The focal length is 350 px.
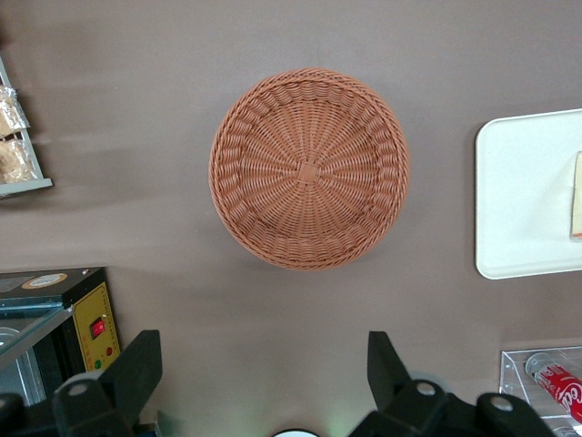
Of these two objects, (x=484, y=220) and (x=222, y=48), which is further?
(x=484, y=220)

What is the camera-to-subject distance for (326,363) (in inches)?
25.54

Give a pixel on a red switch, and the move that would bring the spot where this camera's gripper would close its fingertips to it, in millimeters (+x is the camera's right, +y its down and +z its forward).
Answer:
(98, 329), offset (-304, 119, 405)

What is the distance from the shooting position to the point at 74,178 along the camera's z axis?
57.7cm

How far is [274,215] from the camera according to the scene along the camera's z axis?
57.4cm

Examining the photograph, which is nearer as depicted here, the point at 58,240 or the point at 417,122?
the point at 417,122

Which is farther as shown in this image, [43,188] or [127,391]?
[43,188]

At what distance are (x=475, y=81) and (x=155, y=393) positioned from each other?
30.55 inches

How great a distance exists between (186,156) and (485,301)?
0.566m

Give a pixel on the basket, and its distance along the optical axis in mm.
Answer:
(310, 168), 554 mm

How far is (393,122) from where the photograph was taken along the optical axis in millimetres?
491

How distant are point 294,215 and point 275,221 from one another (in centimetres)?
3.2

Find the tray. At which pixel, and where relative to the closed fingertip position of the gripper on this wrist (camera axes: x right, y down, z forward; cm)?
(522, 196), offset (38.6, -9.7, 40.8)

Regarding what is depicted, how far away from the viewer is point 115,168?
0.572 m

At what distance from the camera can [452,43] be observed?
0.522 meters

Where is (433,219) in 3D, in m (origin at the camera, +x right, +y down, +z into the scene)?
(0.232, -0.006, 0.584)

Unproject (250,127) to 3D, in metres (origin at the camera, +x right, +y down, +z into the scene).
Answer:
(-0.065, -0.146, 0.535)

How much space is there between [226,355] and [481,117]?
59.0 centimetres

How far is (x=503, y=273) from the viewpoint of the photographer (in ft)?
1.972

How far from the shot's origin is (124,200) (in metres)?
0.584
